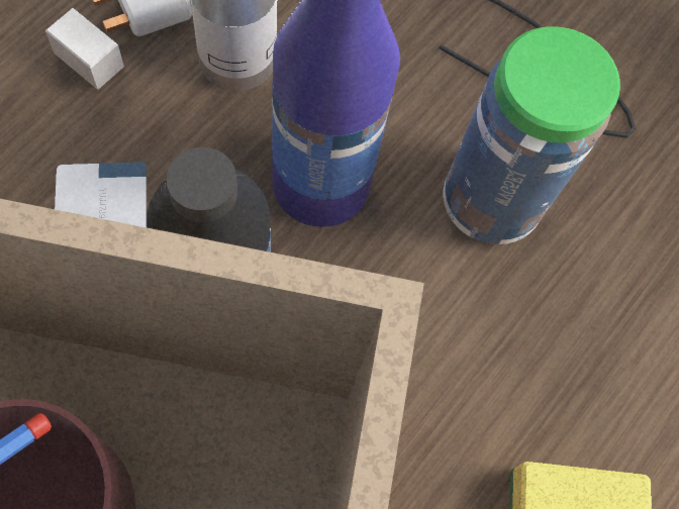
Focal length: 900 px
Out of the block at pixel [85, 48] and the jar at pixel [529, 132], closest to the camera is the jar.
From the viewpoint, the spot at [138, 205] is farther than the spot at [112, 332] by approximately 0.074 metres.
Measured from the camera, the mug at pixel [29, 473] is 0.474 metres away.
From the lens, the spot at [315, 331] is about 0.394 metres away.
